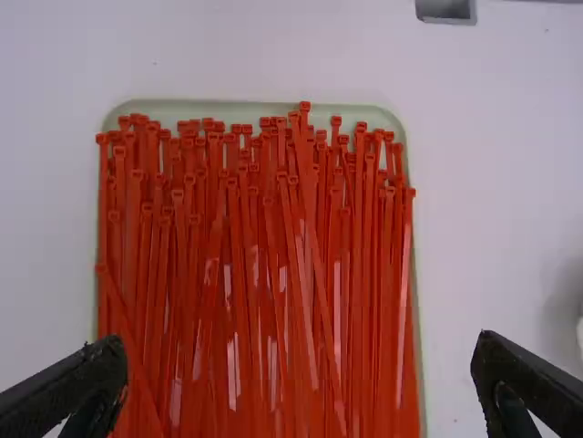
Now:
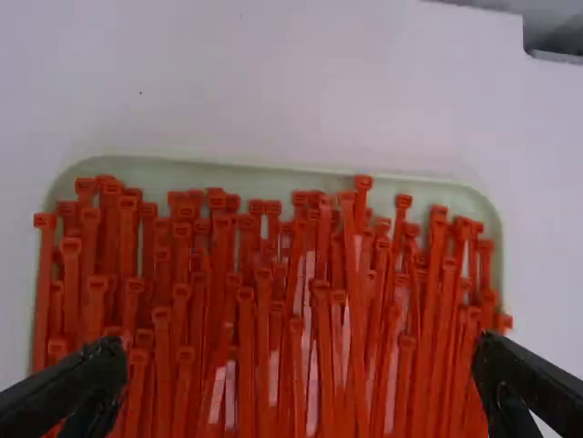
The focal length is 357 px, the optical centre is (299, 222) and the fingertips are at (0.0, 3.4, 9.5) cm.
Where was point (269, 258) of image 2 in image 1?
[246, 159]
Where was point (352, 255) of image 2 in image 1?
[300, 154]
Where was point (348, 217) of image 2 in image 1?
[296, 129]
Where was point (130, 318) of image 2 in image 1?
[158, 197]
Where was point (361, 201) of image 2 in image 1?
[304, 118]
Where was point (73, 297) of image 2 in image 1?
[121, 186]
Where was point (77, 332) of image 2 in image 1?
[125, 207]
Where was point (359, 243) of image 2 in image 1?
[305, 146]
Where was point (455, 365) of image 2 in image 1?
[380, 227]
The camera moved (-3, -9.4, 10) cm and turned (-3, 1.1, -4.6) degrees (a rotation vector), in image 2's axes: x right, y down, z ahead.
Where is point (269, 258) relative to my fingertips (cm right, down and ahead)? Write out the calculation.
Same point in image 1: (246, 159)
Lens distortion: small
With the camera's turn undone = (246, 159) rotated by (3, -1.1, 4.6) degrees = (244, 135)
Disparity in y = 135 - 258 = -123 px
Pixels from centre = 135 - 222 = -87 px
Depth = (focal length × move down - pixels from centre × move ahead) / disparity = (357 × (-9.4) - (-87) × 10) / (-123) = (-3355.8 - (-870)) / (-123) = -2485.8 / (-123) = 20.2 cm
Right of the camera = (x - centre x) × depth / focal length = (269 - 299) × 20.2 / 357 = -1.7 cm
Down from the camera = (y - centre y) × depth / focal length = (258 - 222) × 20.2 / 357 = 2.0 cm
Offset = (right, down, depth) - fingertips = (-1.7, 2.0, 20.2) - (0.0, 3.4, 9.5) = (-1.7, -1.4, 10.7) cm
Between the fingers? no
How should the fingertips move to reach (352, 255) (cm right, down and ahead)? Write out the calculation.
Same point in image 1: (300, 154)
Lens distortion: small
With the camera's turn undone = (300, 154) rotated by (3, -1.1, 4.6) degrees = (299, 134)
Disparity in y = 134 - 255 = -121 px
Pixels from centre = 134 - 222 = -88 px
Depth = (focal length × move down - pixels from centre × move ahead) / disparity = (357 × (-9.4) - (-88) × 10) / (-121) = (-3355.8 - (-880)) / (-121) = -2475.8 / (-121) = 20.5 cm
Right of the camera = (x - centre x) × depth / focal length = (352 - 299) × 20.5 / 357 = 3.0 cm
Down from the camera = (y - centre y) × depth / focal length = (255 - 222) × 20.5 / 357 = 1.9 cm
Offset = (right, down, depth) - fingertips = (3.0, 1.9, 20.5) - (0.0, 3.4, 9.5) = (3.0, -1.5, 11.0) cm
Between the fingers? no
